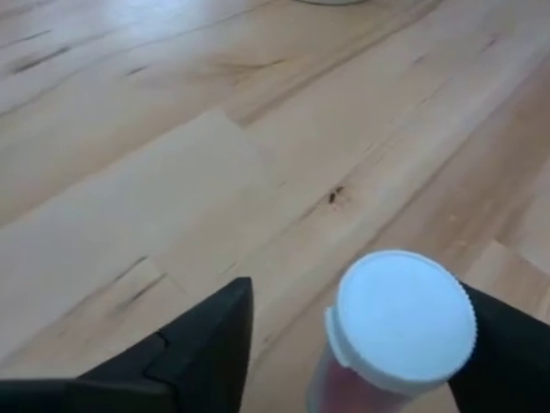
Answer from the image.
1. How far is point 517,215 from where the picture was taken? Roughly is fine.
18 centimeters
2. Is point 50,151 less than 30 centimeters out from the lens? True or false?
True
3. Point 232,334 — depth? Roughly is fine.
8 centimeters
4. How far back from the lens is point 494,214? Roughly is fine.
18 centimeters
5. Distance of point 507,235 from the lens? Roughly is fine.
17 centimeters
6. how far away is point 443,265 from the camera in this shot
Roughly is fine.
16 centimeters
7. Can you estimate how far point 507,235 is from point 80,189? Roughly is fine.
17 centimeters
